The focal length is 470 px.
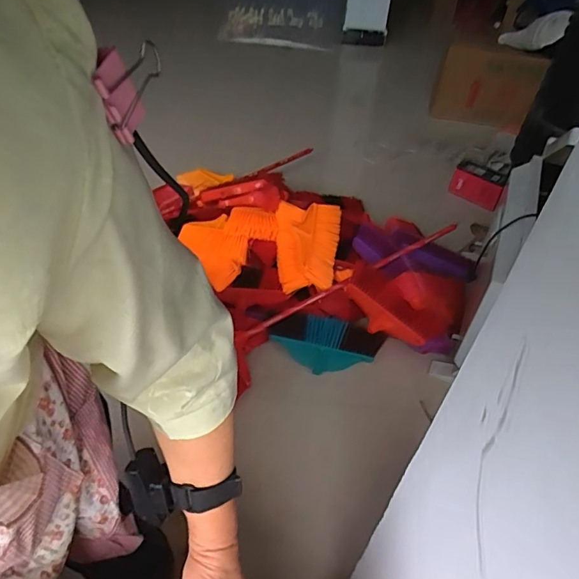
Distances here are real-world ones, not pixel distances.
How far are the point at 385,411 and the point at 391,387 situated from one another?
0.262 ft

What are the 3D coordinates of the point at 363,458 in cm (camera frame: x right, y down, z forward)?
(21.0, 48.0, 132.4)

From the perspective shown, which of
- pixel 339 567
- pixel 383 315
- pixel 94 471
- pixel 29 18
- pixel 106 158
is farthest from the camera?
pixel 383 315

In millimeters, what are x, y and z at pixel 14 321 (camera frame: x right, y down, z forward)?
(-100, 12, 172)

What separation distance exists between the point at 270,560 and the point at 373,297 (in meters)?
0.887

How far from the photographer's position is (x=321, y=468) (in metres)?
1.317

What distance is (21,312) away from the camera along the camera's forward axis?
17.1 centimetres

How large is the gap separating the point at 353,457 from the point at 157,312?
118.8cm

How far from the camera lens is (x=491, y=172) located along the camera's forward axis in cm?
226.6

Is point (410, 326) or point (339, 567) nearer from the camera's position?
point (339, 567)

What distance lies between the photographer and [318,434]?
1.389 m

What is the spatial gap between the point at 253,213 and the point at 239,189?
0.144 metres

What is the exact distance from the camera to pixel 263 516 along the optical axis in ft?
3.891

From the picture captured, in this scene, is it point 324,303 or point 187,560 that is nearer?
point 187,560

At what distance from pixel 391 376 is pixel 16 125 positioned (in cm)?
142.2

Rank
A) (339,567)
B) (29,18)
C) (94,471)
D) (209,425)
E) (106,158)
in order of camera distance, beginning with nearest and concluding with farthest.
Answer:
(29,18) → (106,158) → (209,425) → (94,471) → (339,567)

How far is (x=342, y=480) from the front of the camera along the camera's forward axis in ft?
4.218

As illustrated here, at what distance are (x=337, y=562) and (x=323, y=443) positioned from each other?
0.334m

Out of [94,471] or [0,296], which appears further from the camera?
[94,471]

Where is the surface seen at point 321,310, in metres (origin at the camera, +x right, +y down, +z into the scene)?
(0.111, 0.075, 1.631)

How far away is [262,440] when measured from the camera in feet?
4.477

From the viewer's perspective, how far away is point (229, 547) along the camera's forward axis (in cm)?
44.3

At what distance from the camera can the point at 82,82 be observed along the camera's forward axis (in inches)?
6.76
